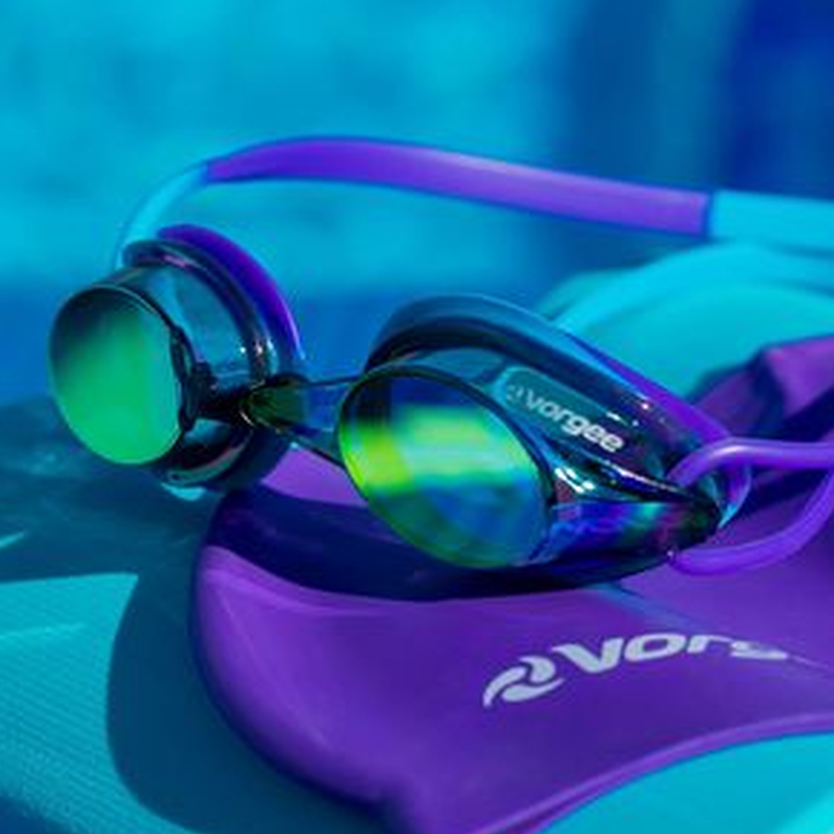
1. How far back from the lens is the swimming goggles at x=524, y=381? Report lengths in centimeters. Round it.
85 centimeters.
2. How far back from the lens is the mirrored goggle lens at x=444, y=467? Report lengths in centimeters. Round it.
85 centimeters.
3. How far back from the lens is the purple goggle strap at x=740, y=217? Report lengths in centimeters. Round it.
101 centimeters.
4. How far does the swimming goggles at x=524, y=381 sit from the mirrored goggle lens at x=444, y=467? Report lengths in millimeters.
19 millimeters.
